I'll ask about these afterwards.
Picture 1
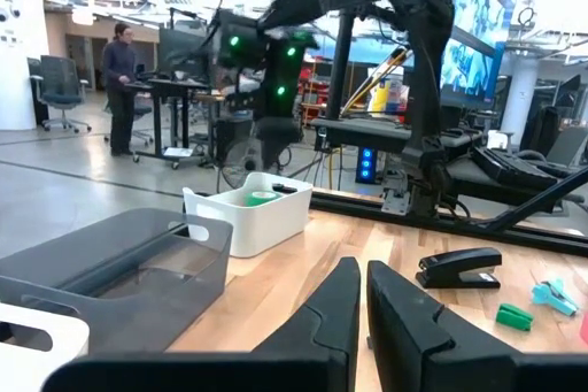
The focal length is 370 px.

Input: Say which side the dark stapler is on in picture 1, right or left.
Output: right
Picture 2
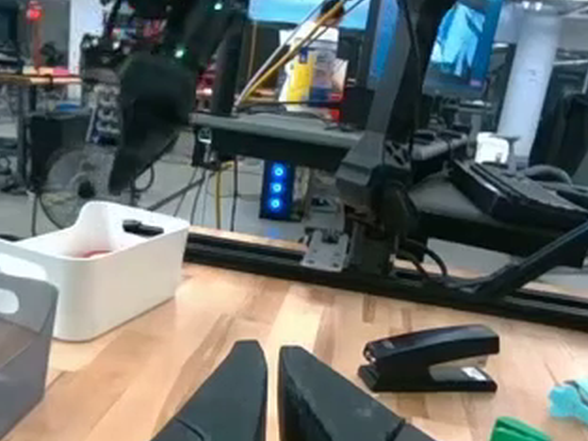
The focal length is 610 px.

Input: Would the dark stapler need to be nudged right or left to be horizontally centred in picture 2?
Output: left
